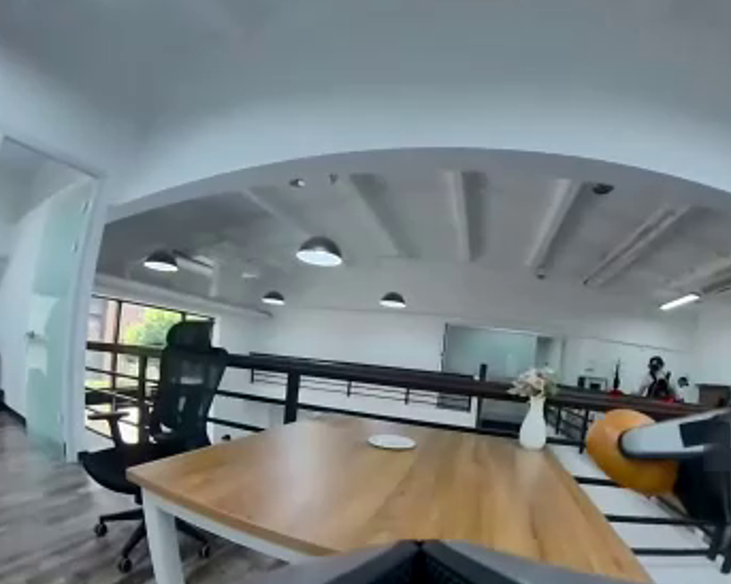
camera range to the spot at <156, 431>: 1.54 metres
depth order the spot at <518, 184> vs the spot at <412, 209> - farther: The spot at <412, 209>
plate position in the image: <388, 444>
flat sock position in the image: Not found
